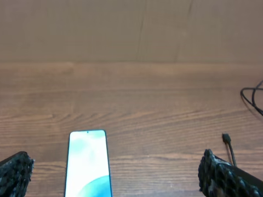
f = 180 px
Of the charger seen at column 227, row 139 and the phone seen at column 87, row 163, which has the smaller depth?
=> The phone.
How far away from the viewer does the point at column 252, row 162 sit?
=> 37.1 cm.
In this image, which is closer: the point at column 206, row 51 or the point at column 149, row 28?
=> The point at column 149, row 28.
